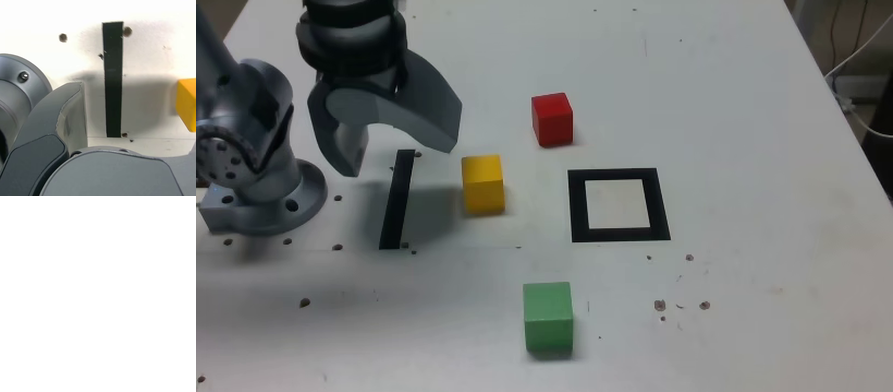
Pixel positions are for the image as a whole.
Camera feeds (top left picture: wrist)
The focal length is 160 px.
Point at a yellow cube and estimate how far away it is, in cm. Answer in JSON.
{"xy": [195, 102], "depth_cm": 14.0}
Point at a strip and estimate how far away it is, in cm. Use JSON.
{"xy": [112, 78], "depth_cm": 18.0}
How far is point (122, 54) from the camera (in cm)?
16.5
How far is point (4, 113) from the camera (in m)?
0.143
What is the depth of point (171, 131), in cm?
20.8
